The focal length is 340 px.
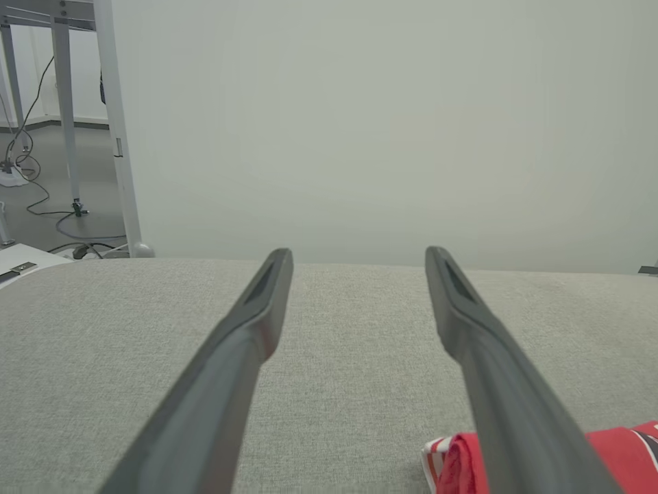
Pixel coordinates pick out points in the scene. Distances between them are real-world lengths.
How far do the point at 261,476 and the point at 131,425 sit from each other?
0.312 ft

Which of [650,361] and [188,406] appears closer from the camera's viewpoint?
[188,406]

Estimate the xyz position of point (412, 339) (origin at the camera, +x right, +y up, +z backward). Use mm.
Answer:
(80, -88, -319)

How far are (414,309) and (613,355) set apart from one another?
20.3cm

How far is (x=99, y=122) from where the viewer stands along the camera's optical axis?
225.0 cm

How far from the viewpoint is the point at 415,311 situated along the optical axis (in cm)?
36.1

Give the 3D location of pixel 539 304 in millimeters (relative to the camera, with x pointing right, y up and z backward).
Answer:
(254, -69, -392)

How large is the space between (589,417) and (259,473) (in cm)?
25.5

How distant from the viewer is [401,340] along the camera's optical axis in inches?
12.49

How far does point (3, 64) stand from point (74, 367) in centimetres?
225.6

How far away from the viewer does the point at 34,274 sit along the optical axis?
40.1 centimetres

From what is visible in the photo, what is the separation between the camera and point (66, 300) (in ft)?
1.124

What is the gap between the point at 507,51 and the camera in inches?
19.11

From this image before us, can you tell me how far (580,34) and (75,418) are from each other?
0.757 metres

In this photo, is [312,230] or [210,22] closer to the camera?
[210,22]

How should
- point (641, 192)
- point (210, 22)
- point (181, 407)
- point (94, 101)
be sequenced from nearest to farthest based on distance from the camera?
point (181, 407)
point (210, 22)
point (641, 192)
point (94, 101)

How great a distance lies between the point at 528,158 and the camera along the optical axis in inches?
22.24

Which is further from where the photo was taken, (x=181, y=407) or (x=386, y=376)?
(x=386, y=376)

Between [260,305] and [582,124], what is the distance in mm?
680

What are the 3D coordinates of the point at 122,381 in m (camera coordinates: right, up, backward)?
(-0.155, -0.101, -0.259)

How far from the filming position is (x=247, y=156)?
539mm

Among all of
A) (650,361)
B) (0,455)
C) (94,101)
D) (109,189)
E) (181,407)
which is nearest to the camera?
(181,407)

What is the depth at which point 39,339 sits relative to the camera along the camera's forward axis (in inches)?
11.52
